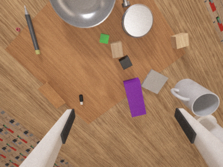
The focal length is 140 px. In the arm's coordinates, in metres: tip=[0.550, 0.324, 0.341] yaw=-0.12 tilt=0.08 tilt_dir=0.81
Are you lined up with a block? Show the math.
Block: at (116, 49)
Spot straight below the gripper: (113, 56)
Gap right in the image ≈ 0.009 m
Gap up in the image ≈ 0.031 m
Image right, in the arm's axes = (cos(yaw), sin(yaw)) = (cos(-0.12), sin(-0.12)) = (0.993, -0.120)
Image up, in the arm's axes = (-sin(yaw), cos(yaw)) = (0.120, 0.993)
Move = gap right × image right + gap up × image up = 0.009 × (0.993, -0.120) + 0.031 × (0.120, 0.993) = (0.013, 0.030) m
Goal = tip + move = (0.550, 0.324) + (0.013, 0.030) = (0.563, 0.354) m
Length of the move = √(0.013² + 0.030²) = 0.033 m
Lined up (within 0.02 m)? 0.033 ≥ 0.02, so no
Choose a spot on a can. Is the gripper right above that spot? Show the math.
Can: at (137, 20)
Spot straight below the gripper: (113, 56)
Gap right in the image ≈ 0.066 m
Gap up in the image ≈ 0.102 m
Image right, in the arm's axes = (cos(yaw), sin(yaw)) = (cos(-0.12), sin(-0.12)) = (0.993, -0.120)
Image up, in the arm's axes = (-sin(yaw), cos(yaw)) = (0.120, 0.993)
Move = gap right × image right + gap up × image up = 0.066 × (0.993, -0.120) + 0.102 × (0.120, 0.993) = (0.078, 0.093) m
Goal = tip + move = (0.550, 0.324) + (0.078, 0.093) = (0.628, 0.417) m
Length of the move = √(0.078² + 0.093²) = 0.121 m
Lined up (within 0.02 m)? 0.121 ≥ 0.02, so no
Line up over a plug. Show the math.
Plug: at (81, 99)
Spot straight below the gripper: (113, 56)
Gap right in the image ≈ -0.113 m
Gap up in the image ≈ -0.143 m
Image right, in the arm's axes = (cos(yaw), sin(yaw)) = (cos(-0.12), sin(-0.12)) = (0.993, -0.120)
Image up, in the arm's axes = (-sin(yaw), cos(yaw)) = (0.120, 0.993)
Move = gap right × image right + gap up × image up = -0.113 × (0.993, -0.120) + (-0.143) × (0.120, 0.993) = (-0.129, -0.128) m
Goal = tip + move = (0.550, 0.324) + (-0.129, -0.128) = (0.421, 0.196) m
Length of the move = √((-0.129)² + (-0.128)²) = 0.182 m
Already lined up (within 0.02 m)? 0.182 ≥ 0.02, so no
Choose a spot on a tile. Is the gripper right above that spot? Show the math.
Tile: at (154, 81)
Spot straight below the gripper: (113, 56)
Gap right in the image ≈ 0.137 m
Gap up in the image ≈ -0.084 m
Image right, in the arm's axes = (cos(yaw), sin(yaw)) = (cos(-0.12), sin(-0.12)) = (0.993, -0.120)
Image up, in the arm's axes = (-sin(yaw), cos(yaw)) = (0.120, 0.993)
Move = gap right × image right + gap up × image up = 0.137 × (0.993, -0.120) + (-0.084) × (0.120, 0.993) = (0.126, -0.100) m
Goal = tip + move = (0.550, 0.324) + (0.126, -0.100) = (0.676, 0.224) m
Length of the move = √(0.126² + (-0.100)²) = 0.161 m
Lined up (within 0.02 m)? 0.161 ≥ 0.02, so no
